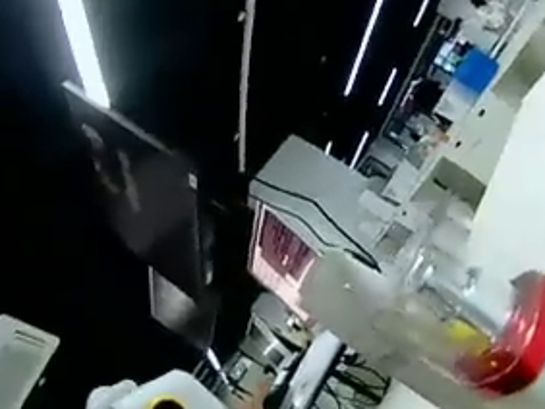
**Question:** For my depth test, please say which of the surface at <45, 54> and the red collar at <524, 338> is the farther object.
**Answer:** The surface at <45, 54> sits farther back.

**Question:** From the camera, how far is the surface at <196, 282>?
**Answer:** Close to 0.950 meters.

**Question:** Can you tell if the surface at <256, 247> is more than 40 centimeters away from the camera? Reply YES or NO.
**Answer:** YES.

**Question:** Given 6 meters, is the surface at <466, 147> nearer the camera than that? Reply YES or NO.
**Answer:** YES.

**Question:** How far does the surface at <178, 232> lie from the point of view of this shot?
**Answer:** Around 0.790 meters.

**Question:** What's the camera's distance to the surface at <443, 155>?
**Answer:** It's 3.011 meters away.

